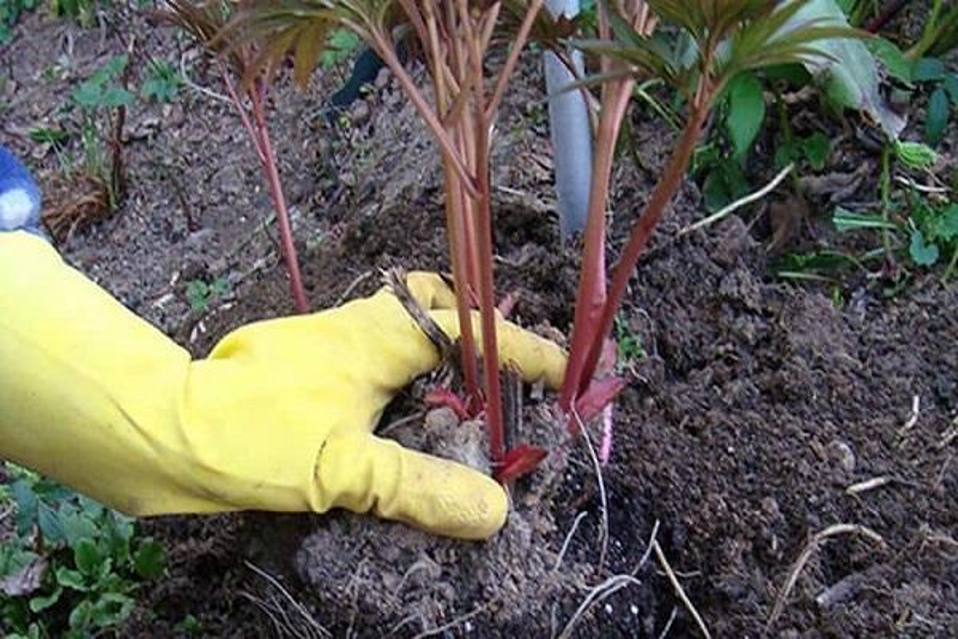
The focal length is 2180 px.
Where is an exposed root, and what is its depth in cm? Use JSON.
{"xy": [808, 555], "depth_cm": 97.8}
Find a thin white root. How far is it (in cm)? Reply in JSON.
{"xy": [601, 494], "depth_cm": 99.3}
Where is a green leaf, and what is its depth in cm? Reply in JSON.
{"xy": [744, 112], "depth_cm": 117.5}
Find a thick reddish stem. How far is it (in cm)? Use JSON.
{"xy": [594, 243], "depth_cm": 95.6}
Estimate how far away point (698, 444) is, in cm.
103.6
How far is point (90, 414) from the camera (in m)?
0.90
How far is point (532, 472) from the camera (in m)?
0.99
